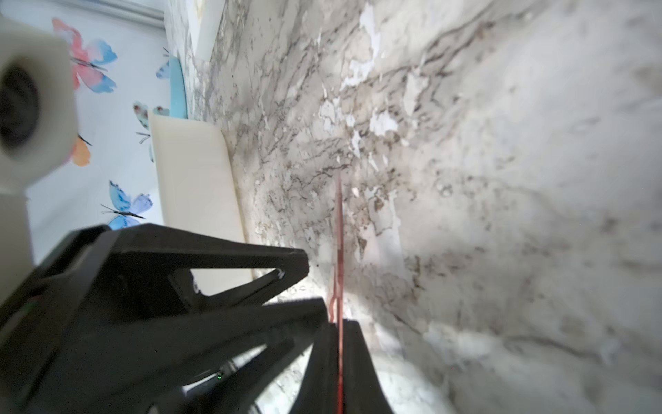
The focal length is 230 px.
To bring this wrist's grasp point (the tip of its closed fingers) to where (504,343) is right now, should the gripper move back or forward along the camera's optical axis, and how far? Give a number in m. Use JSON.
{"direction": "back", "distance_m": 0.032}

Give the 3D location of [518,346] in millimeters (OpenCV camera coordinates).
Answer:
(49, 34, 61)

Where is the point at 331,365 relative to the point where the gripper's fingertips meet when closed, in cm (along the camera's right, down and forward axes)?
(-0.1, -0.6, -2.5)

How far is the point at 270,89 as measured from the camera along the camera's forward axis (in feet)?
0.516

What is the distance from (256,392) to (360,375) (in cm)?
4.4

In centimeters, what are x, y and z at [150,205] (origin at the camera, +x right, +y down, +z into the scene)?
(-47.4, 0.1, 60.1)

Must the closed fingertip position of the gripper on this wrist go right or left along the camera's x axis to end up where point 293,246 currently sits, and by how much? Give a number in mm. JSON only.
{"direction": "left", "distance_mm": 27}

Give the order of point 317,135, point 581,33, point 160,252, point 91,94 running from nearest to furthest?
point 581,33 → point 160,252 → point 317,135 → point 91,94

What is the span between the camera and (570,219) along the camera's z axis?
0.050 meters

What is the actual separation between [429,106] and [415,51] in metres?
0.017

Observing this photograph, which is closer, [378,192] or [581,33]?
[581,33]

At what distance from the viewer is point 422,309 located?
83mm

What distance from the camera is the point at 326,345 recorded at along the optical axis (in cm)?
7.7

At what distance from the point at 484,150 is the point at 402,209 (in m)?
0.031

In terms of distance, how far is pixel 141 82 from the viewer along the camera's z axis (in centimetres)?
59.9

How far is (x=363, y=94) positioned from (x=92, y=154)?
73.4cm

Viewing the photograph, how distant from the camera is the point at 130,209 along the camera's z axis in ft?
1.898

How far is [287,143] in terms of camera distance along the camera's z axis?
147 millimetres

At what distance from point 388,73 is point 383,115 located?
13 mm

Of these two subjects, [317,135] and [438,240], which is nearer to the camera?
[438,240]

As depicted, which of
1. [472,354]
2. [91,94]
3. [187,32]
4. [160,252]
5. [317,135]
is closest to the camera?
[472,354]

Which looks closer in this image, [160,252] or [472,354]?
[472,354]

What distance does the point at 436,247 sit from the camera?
0.075 meters

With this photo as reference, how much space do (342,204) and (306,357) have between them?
0.119 meters

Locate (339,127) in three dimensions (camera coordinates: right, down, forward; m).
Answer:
(0.003, -0.033, 0.106)

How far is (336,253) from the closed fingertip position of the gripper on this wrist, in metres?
0.037

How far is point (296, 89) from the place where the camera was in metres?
0.131
